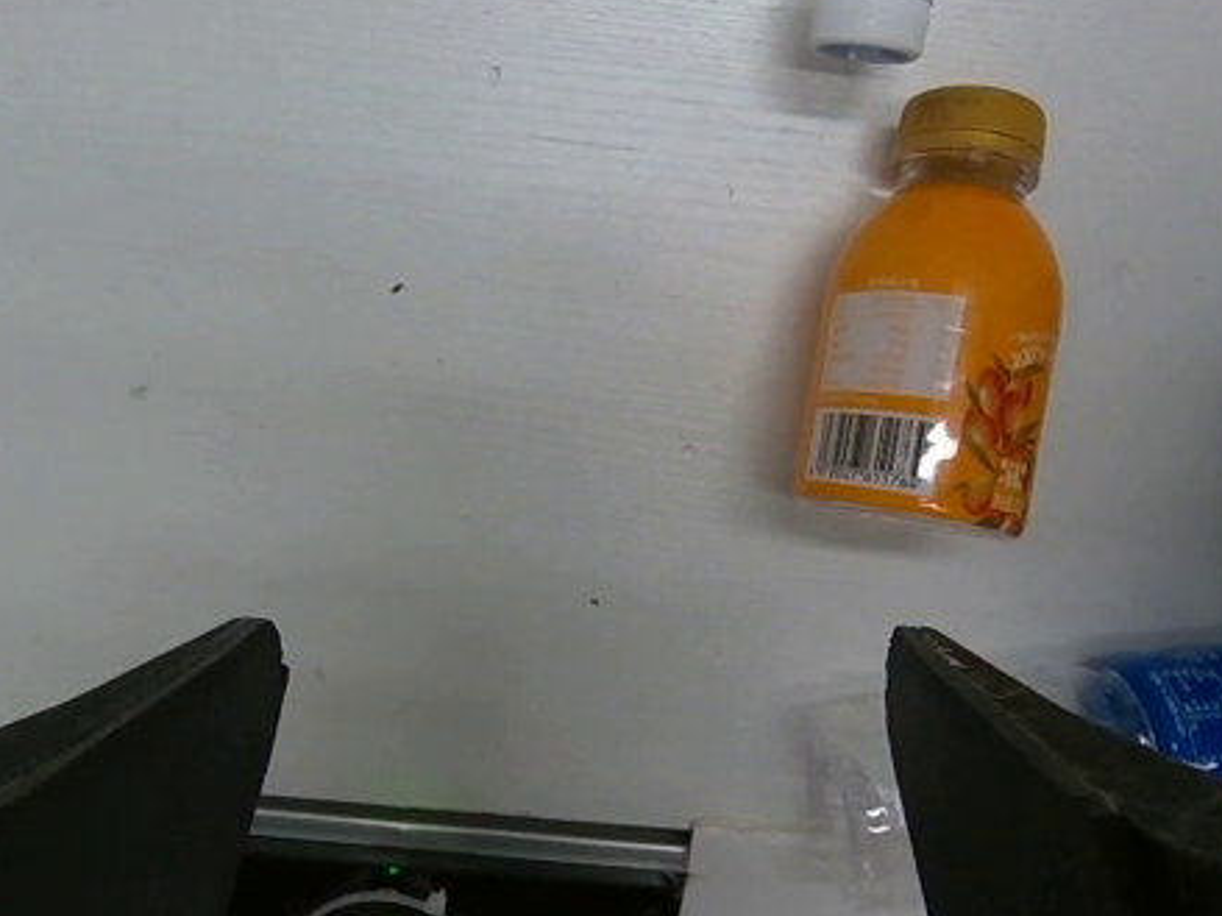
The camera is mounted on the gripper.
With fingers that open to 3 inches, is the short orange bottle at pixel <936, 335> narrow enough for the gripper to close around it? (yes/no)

yes

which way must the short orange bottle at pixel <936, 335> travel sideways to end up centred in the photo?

left

